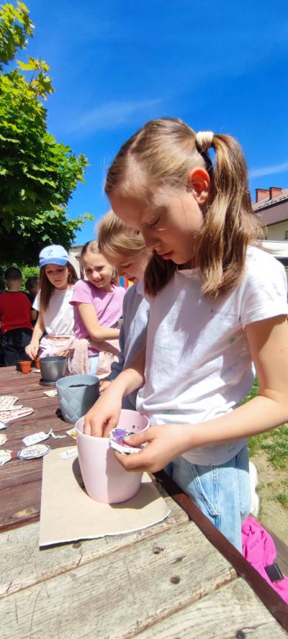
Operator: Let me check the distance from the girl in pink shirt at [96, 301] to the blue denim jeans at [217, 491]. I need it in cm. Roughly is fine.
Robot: 102 centimetres
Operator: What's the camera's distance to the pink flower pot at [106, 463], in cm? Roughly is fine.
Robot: 67 centimetres
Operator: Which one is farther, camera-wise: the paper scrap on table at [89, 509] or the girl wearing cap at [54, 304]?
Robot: the girl wearing cap
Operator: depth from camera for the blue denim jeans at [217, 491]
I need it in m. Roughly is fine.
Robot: 0.74 metres
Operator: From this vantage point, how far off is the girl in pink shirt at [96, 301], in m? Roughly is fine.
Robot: 1.62 metres
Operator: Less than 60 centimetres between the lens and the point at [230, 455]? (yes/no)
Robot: no
